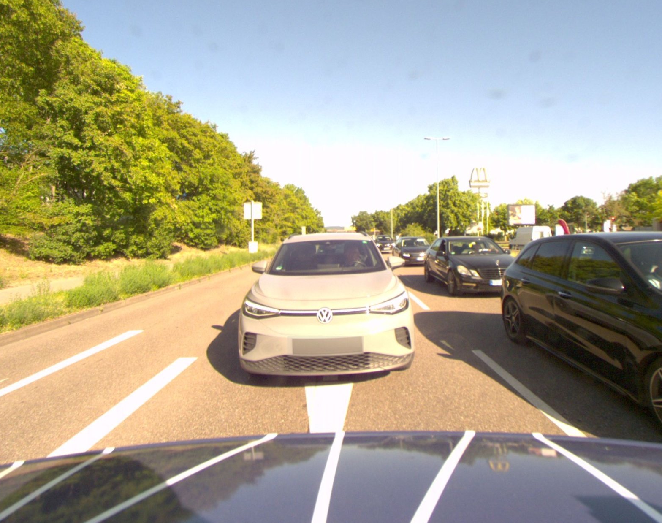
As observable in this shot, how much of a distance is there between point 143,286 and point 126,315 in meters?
1.49

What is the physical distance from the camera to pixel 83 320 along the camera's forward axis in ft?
27.2

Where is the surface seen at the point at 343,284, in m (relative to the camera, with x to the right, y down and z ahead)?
(0.15, 0.26, 4.63)

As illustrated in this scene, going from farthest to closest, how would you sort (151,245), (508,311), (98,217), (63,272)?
1. (151,245)
2. (98,217)
3. (63,272)
4. (508,311)

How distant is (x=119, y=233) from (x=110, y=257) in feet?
7.33

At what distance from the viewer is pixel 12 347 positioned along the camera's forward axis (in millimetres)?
6538

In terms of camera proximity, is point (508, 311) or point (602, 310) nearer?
point (602, 310)

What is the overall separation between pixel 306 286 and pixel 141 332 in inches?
179

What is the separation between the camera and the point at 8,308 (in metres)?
8.82

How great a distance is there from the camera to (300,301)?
160 inches

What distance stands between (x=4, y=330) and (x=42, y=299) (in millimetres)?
3350

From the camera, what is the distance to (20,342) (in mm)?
6711

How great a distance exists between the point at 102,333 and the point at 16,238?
1224cm

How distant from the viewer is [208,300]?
1109 centimetres

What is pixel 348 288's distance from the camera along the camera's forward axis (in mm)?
4503

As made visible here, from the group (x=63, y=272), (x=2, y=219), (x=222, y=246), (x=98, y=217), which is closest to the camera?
(x=2, y=219)

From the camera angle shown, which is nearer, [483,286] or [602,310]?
[602,310]

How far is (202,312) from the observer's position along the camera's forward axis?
926 centimetres

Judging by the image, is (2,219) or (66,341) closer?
(66,341)

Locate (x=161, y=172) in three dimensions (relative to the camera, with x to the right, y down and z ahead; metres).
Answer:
(-8.79, -4.65, 19.88)

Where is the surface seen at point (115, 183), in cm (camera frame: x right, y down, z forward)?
(-811, -295, 1450)

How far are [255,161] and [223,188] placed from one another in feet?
59.6

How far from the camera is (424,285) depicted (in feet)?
41.5
